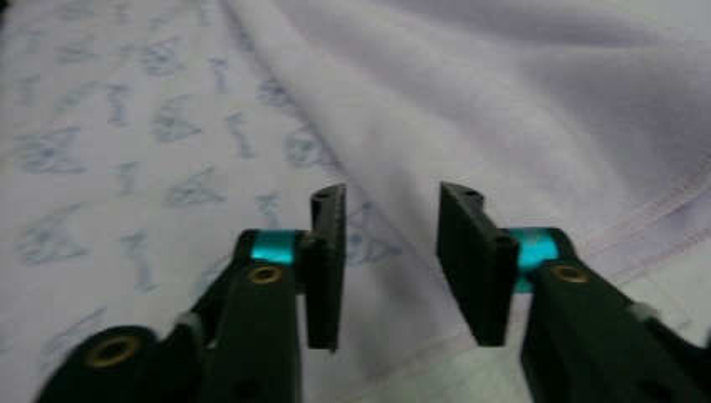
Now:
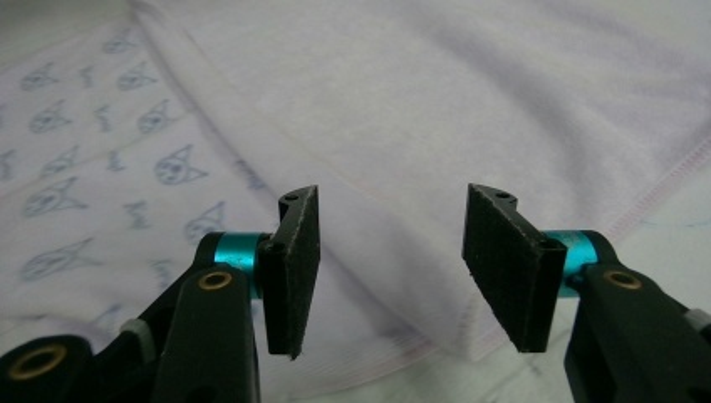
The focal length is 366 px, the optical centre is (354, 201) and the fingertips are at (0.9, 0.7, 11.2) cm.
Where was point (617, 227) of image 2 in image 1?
out of view
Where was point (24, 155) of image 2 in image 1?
[46, 83]
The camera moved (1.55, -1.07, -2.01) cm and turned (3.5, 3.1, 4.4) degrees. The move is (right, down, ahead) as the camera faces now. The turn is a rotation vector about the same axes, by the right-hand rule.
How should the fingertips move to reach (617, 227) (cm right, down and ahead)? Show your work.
Match in image 1: out of view, so can't triangulate
Depth by eye ≈ 17.1 cm
Right of the camera = (x - centre x) · depth / focal length = (617 - 354) · 17.1 / 366 = 12.3 cm
Down from the camera = (y - centre y) · depth / focal length = (227 - 201) · 17.1 / 366 = 1.2 cm
From the fingertips = (right, down, depth) - fingertips = (12.3, 1.2, 17.1) - (0.9, 0.7, 11.2) = (11.4, 0.5, 5.9) cm
If I closed now, would that point be between the fingertips? no
